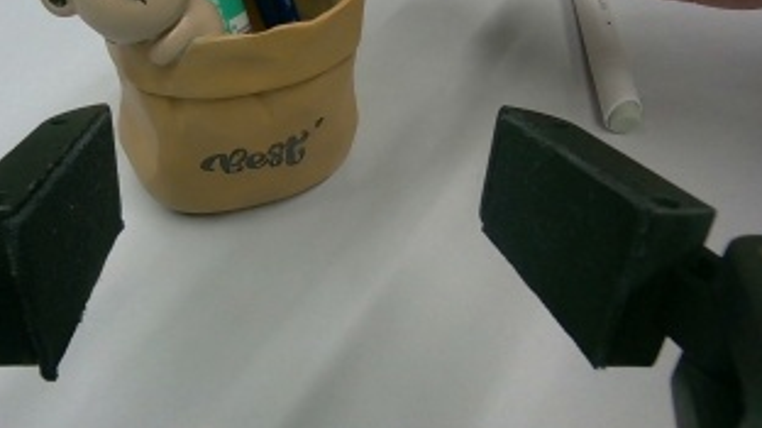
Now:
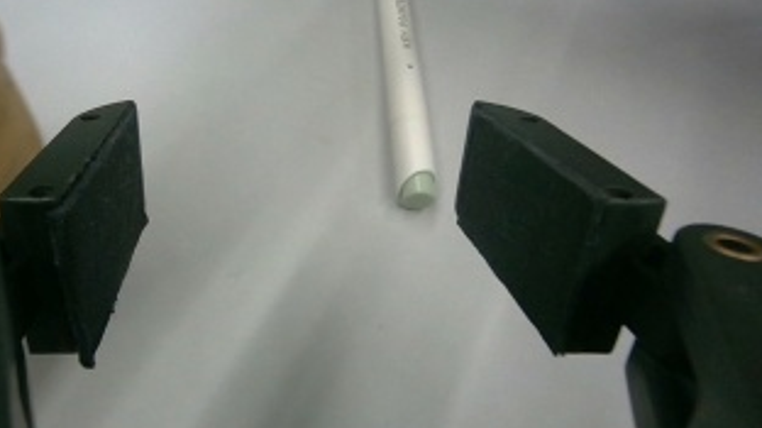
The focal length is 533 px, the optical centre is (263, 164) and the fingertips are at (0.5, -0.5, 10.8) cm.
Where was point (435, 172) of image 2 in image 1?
[638, 103]
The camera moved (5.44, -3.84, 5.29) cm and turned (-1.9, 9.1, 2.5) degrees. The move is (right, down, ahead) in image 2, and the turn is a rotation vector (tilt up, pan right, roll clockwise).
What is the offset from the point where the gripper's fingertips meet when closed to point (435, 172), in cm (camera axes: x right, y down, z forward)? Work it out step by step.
Match in image 1: (638, 103)
Lens distortion: small
Corrected for the turn = (638, 103) rotated by (1.9, -9.1, -2.5) degrees = (522, 78)
Shift in y = 78 - 172 = -94 px
Pixels from centre = 78 - 164 = -86 px
Depth = (focal length * move down - pixels from centre * move ahead) / shift = (533 * (-3.84) - (-86) * 5.29) / (-94) = (-2046.72 - (-454.94)) / (-94) = -1591.78 / (-94) = 16.9 cm
Right of the camera = (x - centre x) * depth / focal length = (435 - 263) * 16.9 / 533 = 5.5 cm
Down from the camera = (y - centre y) * depth / focal length = (172 - 164) * 16.9 / 533 = 0.3 cm
Offset = (right, down, depth) - fingertips = (5.5, 0.3, 16.9) - (0.5, -0.5, 10.8) = (5.0, 0.8, 6.1) cm
If I closed now, would that point be between the fingertips? no
